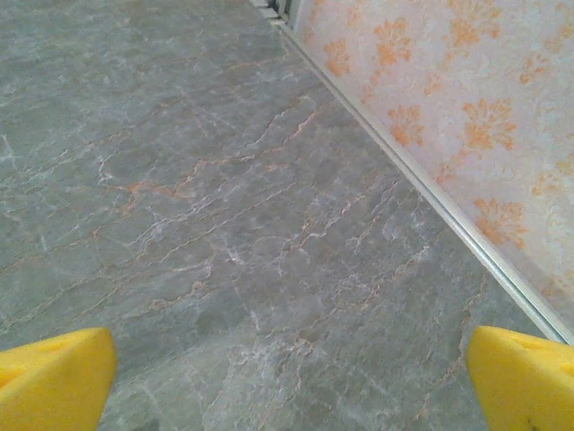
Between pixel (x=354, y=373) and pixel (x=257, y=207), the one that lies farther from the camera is pixel (x=257, y=207).
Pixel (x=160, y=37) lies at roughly 0.347 m from the camera.
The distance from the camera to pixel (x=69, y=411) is 0.076 m.
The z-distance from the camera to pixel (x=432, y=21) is 0.341 m.
